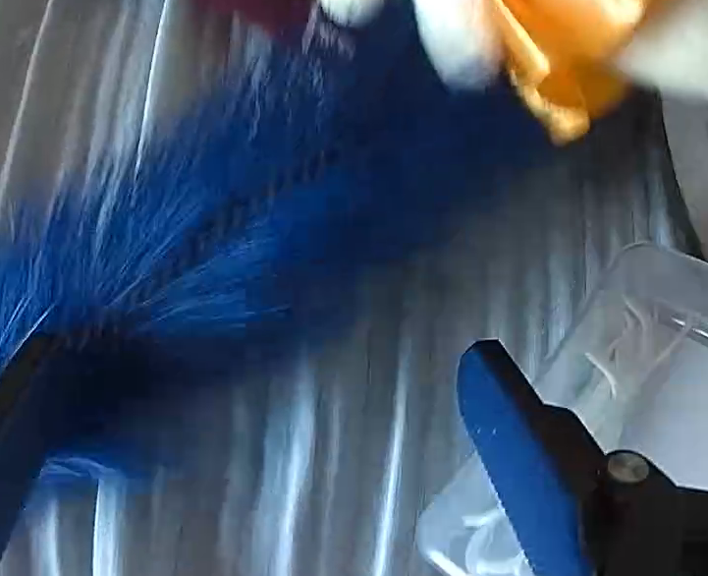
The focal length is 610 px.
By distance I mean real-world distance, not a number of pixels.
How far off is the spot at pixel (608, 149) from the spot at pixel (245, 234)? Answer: The straight-line distance between the spot at pixel (245, 234) and the spot at pixel (608, 149) is 11.3 centimetres.
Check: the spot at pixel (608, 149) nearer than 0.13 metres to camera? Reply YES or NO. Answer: NO
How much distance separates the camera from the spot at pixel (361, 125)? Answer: Along the camera's viewing axis, the spot at pixel (361, 125) is 13.6 centimetres out.
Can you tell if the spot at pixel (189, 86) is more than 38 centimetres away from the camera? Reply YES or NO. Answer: NO
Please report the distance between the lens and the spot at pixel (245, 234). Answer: From where the picture was taken, the spot at pixel (245, 234) is about 13.1 centimetres away.
